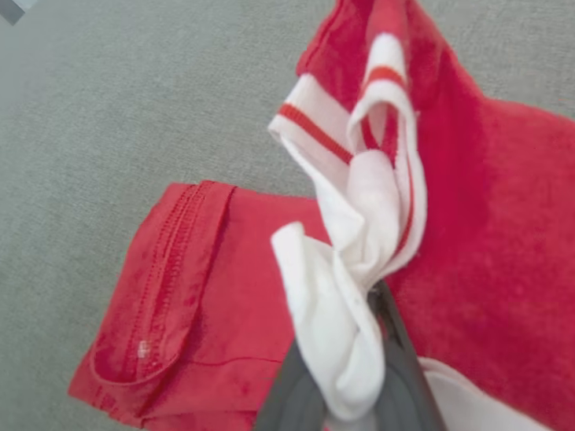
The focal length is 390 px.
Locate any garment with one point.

561,265

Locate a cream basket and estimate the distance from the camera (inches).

cream basket not visible

